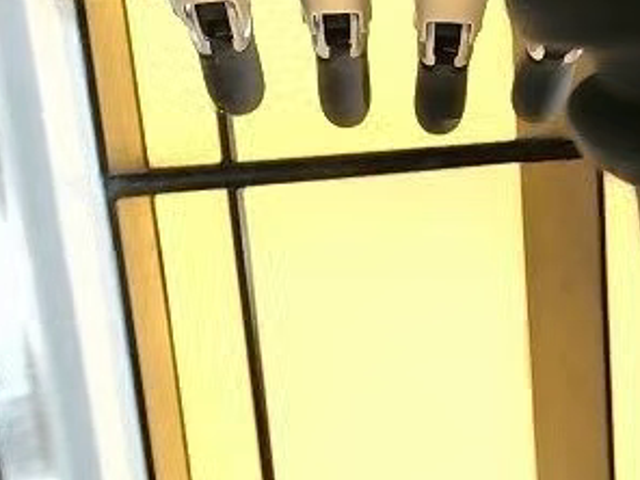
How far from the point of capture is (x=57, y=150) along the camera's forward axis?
0.229m

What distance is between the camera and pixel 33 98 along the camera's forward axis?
8.68 inches

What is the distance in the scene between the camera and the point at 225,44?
0.147 meters

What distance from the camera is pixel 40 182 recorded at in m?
0.223

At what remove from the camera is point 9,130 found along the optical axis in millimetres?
219

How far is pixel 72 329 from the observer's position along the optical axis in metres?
0.238

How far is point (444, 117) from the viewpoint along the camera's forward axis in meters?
0.163

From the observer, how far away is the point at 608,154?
2.26 inches
